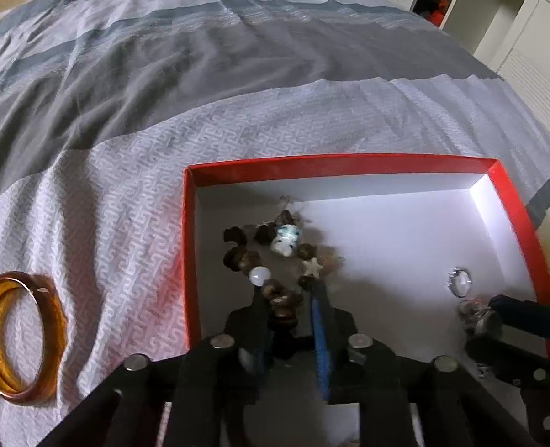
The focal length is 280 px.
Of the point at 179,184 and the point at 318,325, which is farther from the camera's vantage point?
the point at 179,184

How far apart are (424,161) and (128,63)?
0.26m

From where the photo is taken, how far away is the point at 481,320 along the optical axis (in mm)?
122

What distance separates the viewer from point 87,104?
0.568 ft

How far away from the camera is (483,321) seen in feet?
0.39

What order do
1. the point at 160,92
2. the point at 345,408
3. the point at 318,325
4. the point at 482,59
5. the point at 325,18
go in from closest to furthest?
the point at 318,325
the point at 345,408
the point at 160,92
the point at 325,18
the point at 482,59

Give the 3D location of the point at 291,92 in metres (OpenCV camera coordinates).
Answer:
(0.011, -0.099, 0.197)

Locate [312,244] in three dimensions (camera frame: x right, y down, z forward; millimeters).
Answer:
(19, 11, 143)

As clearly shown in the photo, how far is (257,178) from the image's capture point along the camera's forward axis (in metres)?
0.13

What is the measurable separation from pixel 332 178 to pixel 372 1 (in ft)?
1.85

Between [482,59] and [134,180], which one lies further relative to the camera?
[482,59]

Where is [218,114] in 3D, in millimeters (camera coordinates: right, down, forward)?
(-39, -74, 179)

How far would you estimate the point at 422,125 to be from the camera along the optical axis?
0.684ft

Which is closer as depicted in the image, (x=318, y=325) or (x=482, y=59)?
(x=318, y=325)

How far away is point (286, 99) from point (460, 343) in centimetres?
20.2

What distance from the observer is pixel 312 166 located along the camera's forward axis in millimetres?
134

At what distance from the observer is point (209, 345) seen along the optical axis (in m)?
0.08

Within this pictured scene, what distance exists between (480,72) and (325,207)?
431mm

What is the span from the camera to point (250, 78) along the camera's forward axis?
0.669ft

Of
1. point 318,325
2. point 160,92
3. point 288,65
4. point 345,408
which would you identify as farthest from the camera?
point 288,65

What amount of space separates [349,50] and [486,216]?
0.22 meters

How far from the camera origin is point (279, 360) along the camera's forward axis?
118 millimetres

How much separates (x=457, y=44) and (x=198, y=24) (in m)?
0.49
